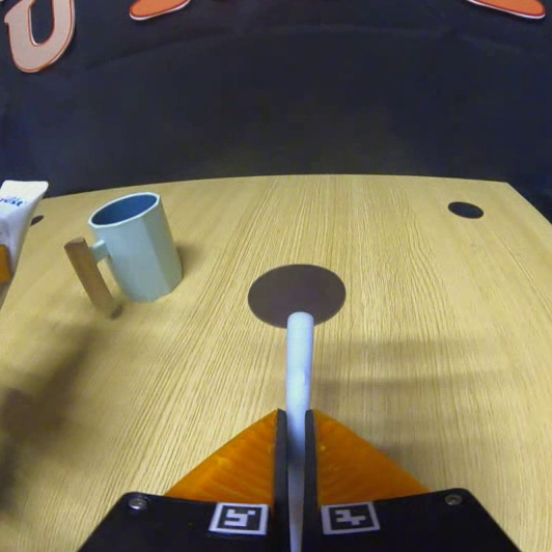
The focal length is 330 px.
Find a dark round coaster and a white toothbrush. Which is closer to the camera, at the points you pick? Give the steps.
Dark round coaster: at (297, 294), depth ≈ 29.6 cm
White toothbrush: at (300, 358), depth ≈ 14.7 cm
Compare the depths: 14.7 < 29.6
Closer to the camera: white toothbrush
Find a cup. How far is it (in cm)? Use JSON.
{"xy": [134, 247], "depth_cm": 26.9}
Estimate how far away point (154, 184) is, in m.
0.592
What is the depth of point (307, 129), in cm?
46.6
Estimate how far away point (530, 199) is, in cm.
46.0
